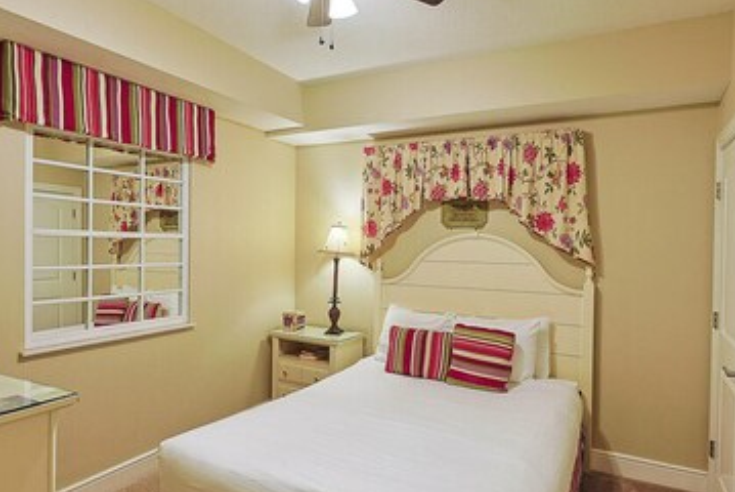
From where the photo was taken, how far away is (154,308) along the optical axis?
125 inches

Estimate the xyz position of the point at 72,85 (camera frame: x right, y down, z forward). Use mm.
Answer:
(-1480, -806, 2540)

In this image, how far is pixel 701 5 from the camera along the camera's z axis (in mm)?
2418

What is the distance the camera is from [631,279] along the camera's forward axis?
3005 millimetres

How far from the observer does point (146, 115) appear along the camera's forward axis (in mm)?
2913

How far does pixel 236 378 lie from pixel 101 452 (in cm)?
106

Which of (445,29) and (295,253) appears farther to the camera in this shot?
(295,253)

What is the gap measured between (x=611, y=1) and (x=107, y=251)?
10.1ft

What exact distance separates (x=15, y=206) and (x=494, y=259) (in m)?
2.72

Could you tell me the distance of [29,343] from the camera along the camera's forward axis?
2436 mm

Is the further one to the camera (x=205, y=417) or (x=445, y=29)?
(x=205, y=417)

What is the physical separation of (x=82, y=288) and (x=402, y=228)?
2.11 meters

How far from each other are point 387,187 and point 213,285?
1.44 meters

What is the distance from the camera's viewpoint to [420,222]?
12.1 ft

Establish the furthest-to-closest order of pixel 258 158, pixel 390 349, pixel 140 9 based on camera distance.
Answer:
pixel 258 158, pixel 390 349, pixel 140 9

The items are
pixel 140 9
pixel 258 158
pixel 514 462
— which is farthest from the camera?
pixel 258 158

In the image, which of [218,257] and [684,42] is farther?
[218,257]

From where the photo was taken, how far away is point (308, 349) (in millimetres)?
3931

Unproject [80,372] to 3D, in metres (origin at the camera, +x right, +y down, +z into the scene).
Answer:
(-1.50, 0.66, 2.63)

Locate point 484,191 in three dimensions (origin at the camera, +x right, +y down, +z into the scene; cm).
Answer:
(79, -36, 334)

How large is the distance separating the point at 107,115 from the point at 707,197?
11.0 ft

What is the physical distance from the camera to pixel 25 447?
112 cm

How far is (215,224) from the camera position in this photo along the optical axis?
3.49 meters
